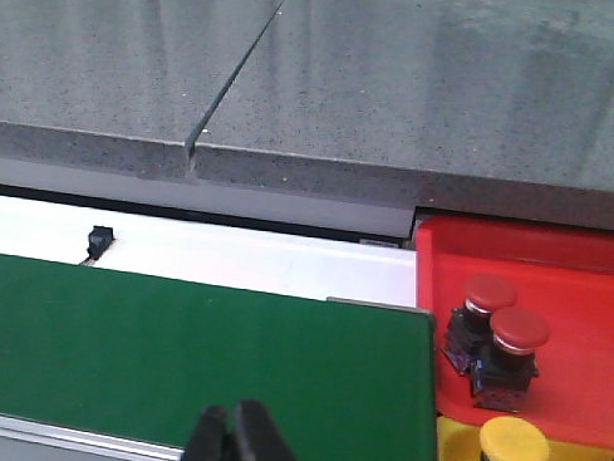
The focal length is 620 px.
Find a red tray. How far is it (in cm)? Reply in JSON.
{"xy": [571, 275], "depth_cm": 58.2}
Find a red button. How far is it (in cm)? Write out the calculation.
Location: (490, 292)
Edge pixels: (466, 293), (516, 293)
Apparent size = 516 − 466 = 50 px
Real size ≈ 3.4 cm
Depth = focal length × real size ÷ apparent size = 620 × 3.4 ÷ 50 = 42.2 cm
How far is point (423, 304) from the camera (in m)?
0.511
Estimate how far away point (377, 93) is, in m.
0.683
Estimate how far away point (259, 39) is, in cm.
81.5
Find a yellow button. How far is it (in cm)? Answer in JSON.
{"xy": [515, 447], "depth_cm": 34.9}
